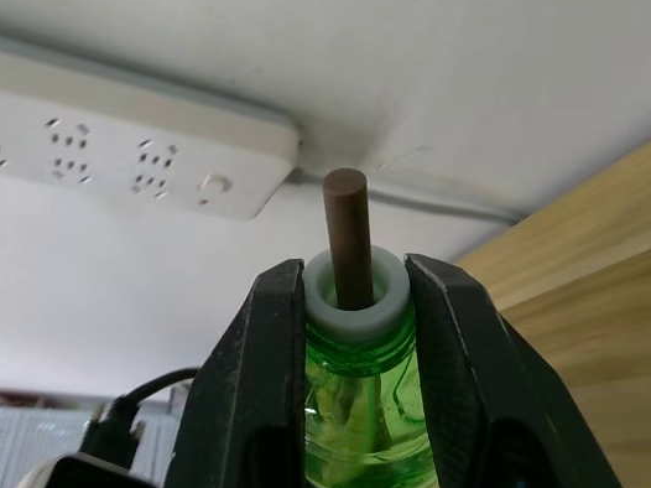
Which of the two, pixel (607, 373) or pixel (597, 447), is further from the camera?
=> Farther: pixel (607, 373)
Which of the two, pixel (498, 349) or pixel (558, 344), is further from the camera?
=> Farther: pixel (558, 344)
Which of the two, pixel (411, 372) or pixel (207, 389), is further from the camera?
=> Farther: pixel (411, 372)
